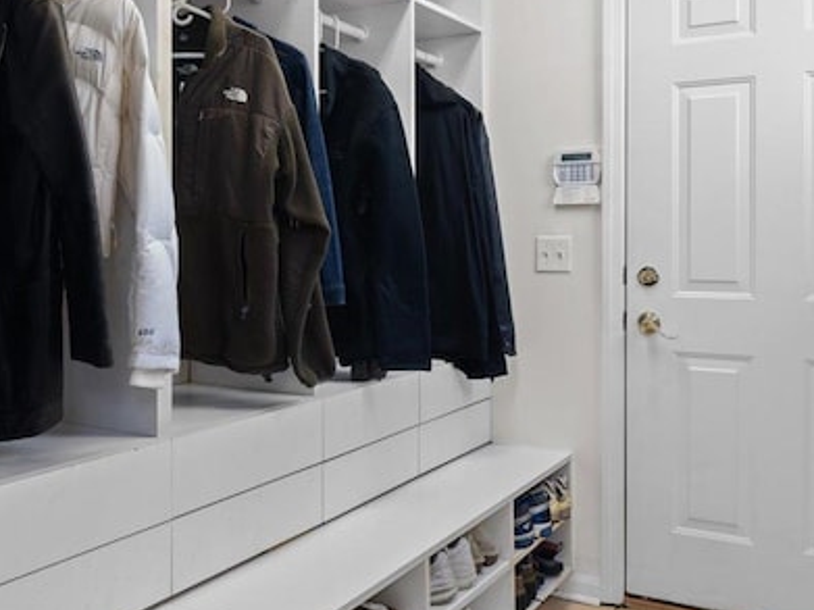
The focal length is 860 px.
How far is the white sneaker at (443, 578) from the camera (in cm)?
217.0
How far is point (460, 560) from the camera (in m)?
2.242
